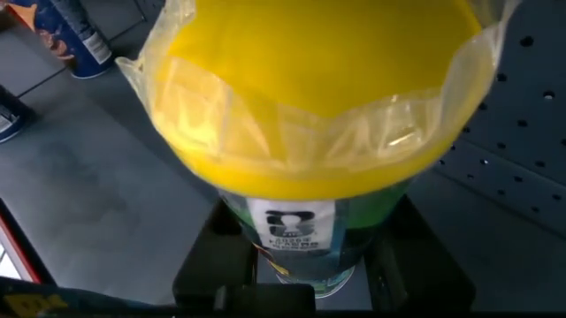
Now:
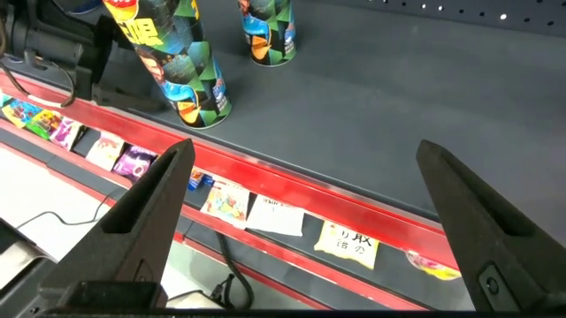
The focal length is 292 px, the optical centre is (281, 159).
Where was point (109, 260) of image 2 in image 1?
on the gripper
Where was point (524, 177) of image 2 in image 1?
out of view
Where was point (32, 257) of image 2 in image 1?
out of view
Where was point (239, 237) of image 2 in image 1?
out of view
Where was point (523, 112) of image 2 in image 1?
out of view
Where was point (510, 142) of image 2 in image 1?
out of view
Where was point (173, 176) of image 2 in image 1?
on the gripper
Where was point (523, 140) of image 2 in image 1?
out of view
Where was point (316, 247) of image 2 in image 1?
out of view
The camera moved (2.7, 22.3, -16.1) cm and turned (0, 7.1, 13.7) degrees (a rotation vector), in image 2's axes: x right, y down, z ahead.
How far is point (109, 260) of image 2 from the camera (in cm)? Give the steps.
Match in image 1: it moves with the camera, so can't triangulate
Depth: about 6.9 cm
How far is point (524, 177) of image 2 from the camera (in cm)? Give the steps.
Match in image 1: out of view, so can't triangulate
Depth: about 26.7 cm
